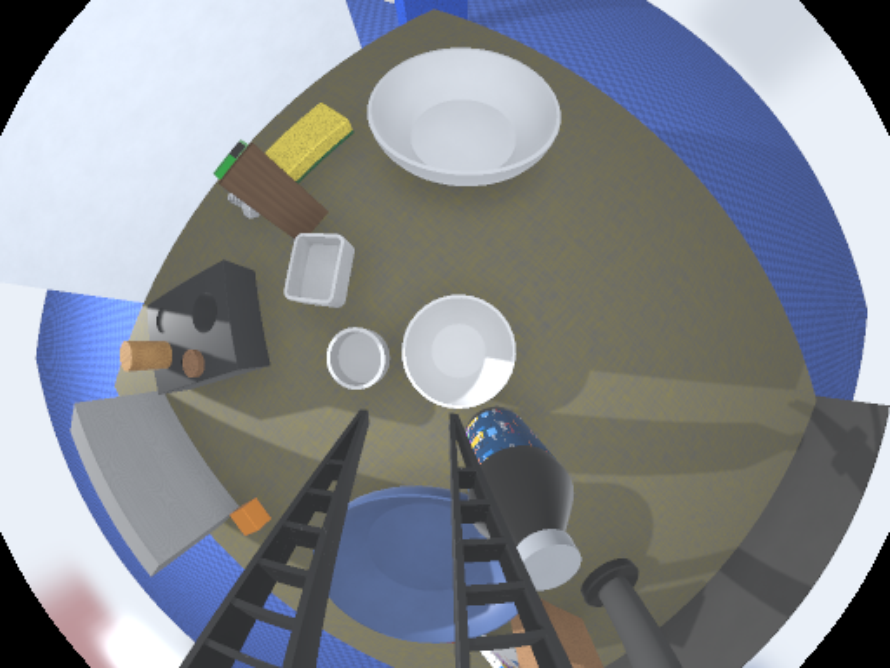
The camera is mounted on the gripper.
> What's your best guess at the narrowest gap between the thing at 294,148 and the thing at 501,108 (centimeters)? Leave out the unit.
4.8
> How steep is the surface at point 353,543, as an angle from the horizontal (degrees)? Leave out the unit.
35
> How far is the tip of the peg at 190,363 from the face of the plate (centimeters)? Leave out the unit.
1.0
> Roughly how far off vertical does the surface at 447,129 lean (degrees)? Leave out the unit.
90
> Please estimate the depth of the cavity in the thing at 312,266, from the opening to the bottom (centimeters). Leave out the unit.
3.1
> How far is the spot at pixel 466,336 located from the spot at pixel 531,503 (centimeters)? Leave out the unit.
19.5
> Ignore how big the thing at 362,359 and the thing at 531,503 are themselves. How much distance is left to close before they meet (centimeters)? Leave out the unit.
10.1
